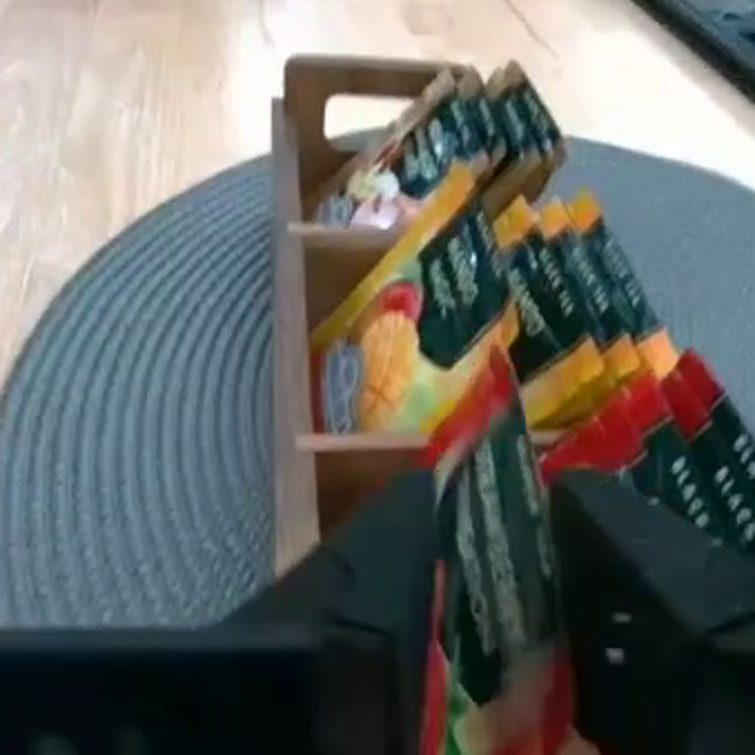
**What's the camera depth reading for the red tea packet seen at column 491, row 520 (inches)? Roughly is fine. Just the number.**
4

